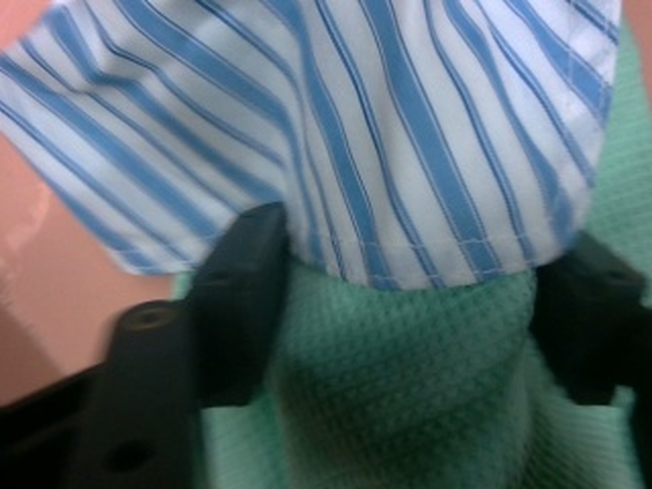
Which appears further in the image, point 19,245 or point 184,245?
point 19,245

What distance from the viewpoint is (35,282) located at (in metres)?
0.125

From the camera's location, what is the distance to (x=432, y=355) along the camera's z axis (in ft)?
0.229

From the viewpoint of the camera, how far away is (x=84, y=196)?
0.100 m

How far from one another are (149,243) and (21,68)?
0.139ft

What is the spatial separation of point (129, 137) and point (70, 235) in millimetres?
41

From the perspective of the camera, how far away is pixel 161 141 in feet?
0.318

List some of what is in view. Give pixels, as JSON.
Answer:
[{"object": "blue-and-white striped cloth", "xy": [343, 123]}]

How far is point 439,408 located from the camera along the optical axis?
0.070 m

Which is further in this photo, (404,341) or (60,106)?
(60,106)

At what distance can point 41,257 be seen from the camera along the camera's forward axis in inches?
4.88

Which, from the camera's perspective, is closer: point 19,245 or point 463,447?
point 463,447

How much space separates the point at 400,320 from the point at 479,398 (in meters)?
0.018

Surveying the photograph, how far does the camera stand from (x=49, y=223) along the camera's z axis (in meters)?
0.122

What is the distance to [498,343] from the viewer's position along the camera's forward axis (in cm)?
6.8

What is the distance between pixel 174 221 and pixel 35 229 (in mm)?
48

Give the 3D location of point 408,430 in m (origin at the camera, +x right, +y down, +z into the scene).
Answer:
(0.014, 0.031, 0.072)

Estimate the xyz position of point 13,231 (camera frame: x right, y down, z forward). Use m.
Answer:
(-0.082, -0.003, 0.123)
